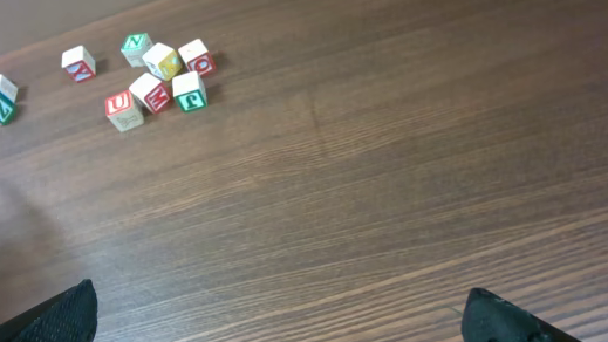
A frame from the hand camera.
Point (x=492, y=152) is at a depth of 349 millimeters.
The front-to-back separation from point (x=607, y=209) back to point (x=335, y=97) is 100 millimeters.
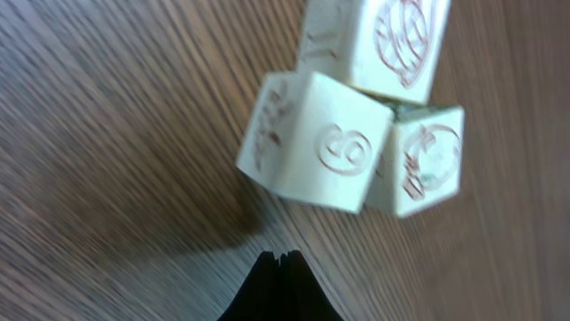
Point (x=458, y=22) is at a depth of 125 millimeters.
The front-to-back separation from point (x=147, y=203) back to point (x=375, y=227) is 46 millimeters.
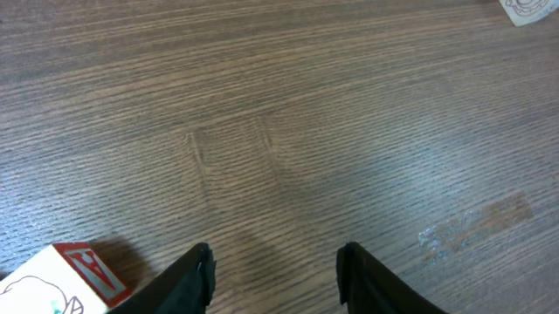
Point (x=148, y=118) is at a depth of 138 millimeters.
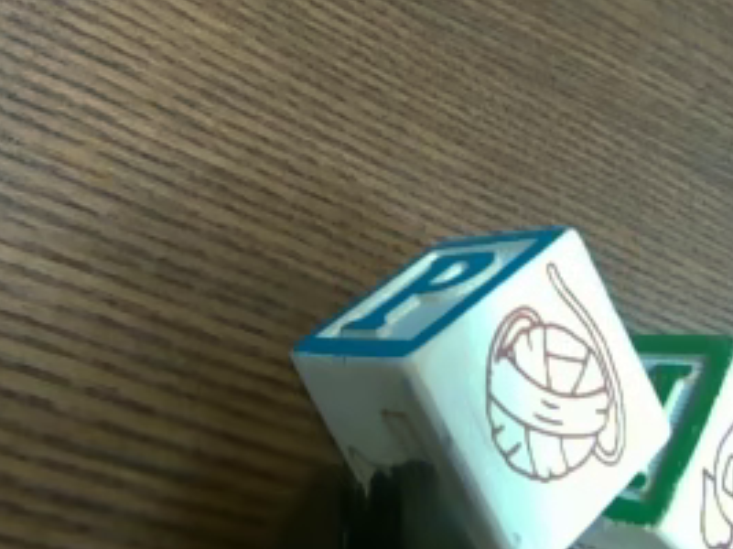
Point (x=520, y=547) is at a depth of 100 millimeters.
